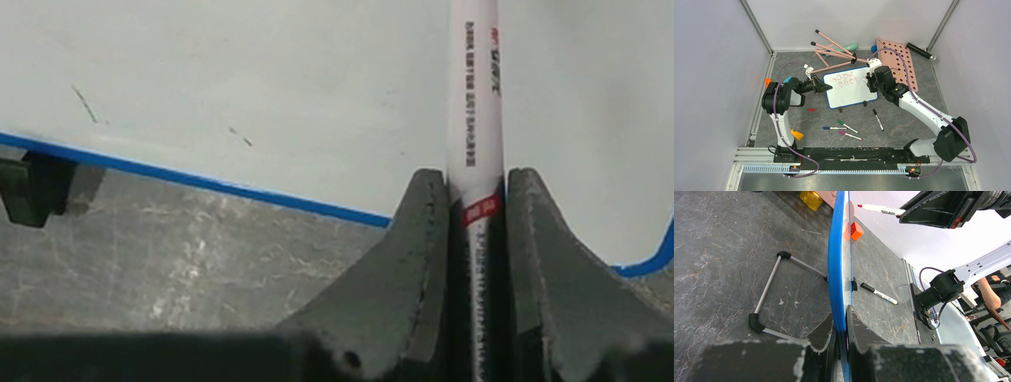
Question: From where this photo was taken, how far away is the red marker at pixel x=475, y=34 in inches? Write numbers in words.
Answer: six inches

Question: Taking depth into account, what's the distance between the red marker at pixel x=475, y=34 and the surface at x=515, y=208 in inches? Write numbers in words.
Answer: two inches

Question: whether the surface at x=673, y=242 is farther from the viewer than the surface at x=129, y=158
Answer: no

Question: How far is the surface at x=437, y=284 located from the surface at x=673, y=242 in inches? Write numbers in words.
Answer: eight inches

Question: What's the z-distance of the surface at x=389, y=79 from the camera in inches? Write numbers in words.
Answer: ten inches

